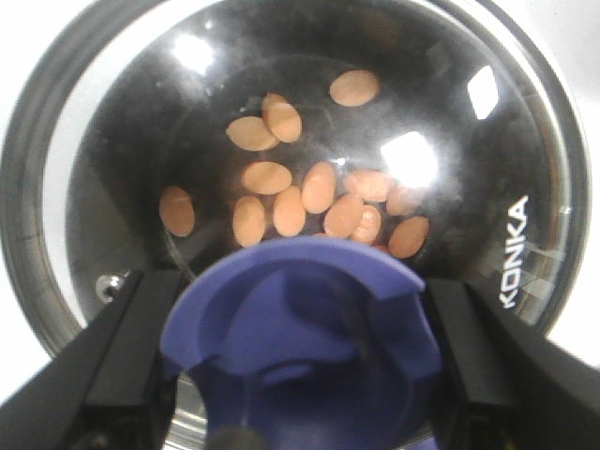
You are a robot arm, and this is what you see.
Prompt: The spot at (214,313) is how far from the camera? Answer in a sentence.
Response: It's about 8.4 cm away.

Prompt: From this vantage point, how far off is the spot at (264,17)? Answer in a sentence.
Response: It's roughly 21.7 cm from the lens.

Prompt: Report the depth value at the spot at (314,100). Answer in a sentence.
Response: Its depth is about 23.4 cm.

